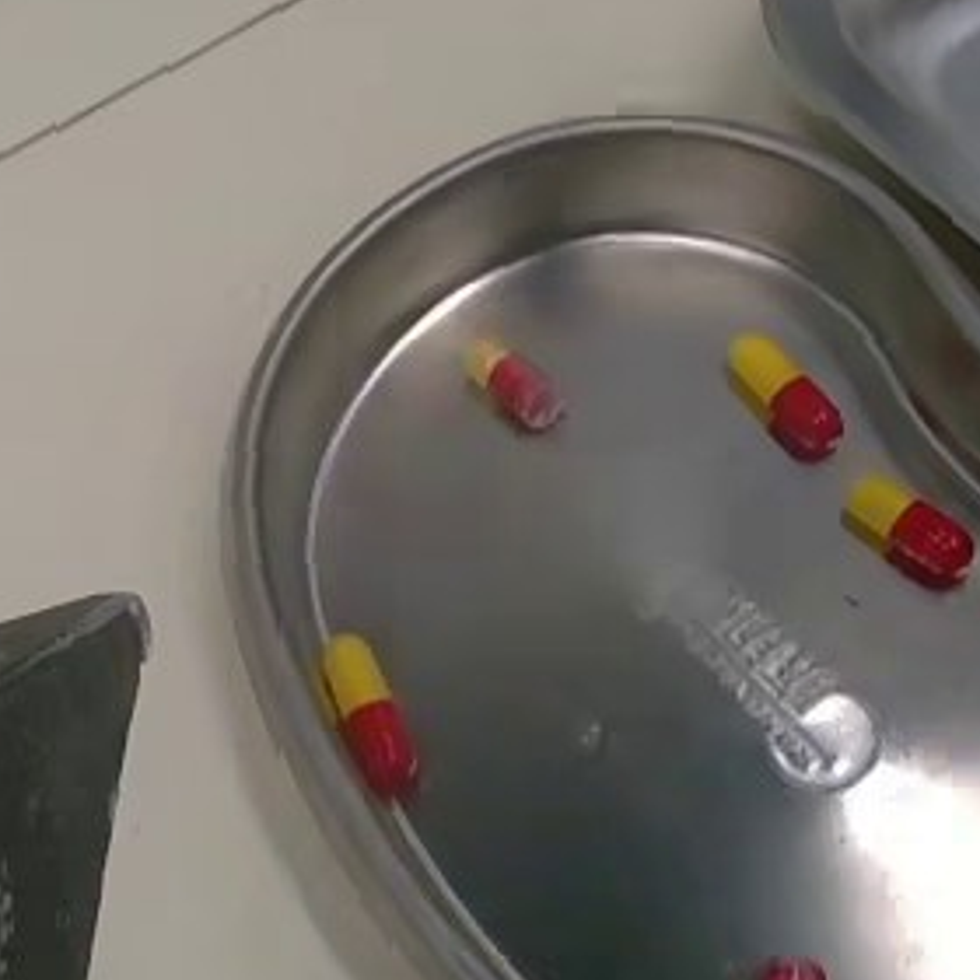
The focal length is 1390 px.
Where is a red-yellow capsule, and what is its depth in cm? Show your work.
Pixel: (918, 540)
Edges: (856, 491), (965, 573)
Apparent span = √((965 - 856)² + (573 - 491)²) = 136 px
True span ≈ 2.0 cm
Depth = focal length · true span / apparent span = 1390 · 2.0 / 136 = 20.4 cm
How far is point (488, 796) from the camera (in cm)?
18.6
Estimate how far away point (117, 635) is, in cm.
9.6
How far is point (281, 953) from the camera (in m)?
0.181
